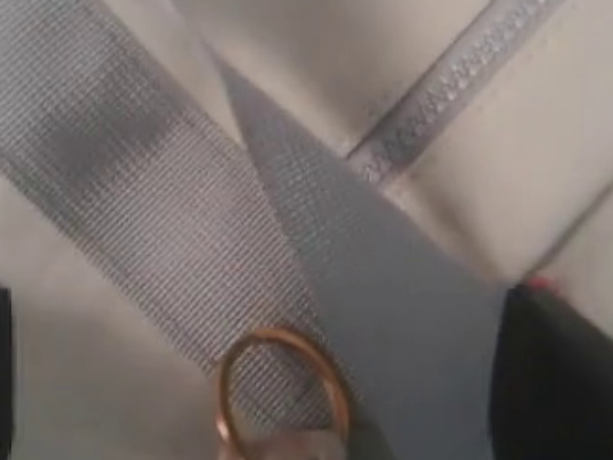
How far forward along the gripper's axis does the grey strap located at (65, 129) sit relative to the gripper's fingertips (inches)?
Approximately 2.6 inches.
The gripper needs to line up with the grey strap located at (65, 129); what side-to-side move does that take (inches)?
Left 1.5 inches.
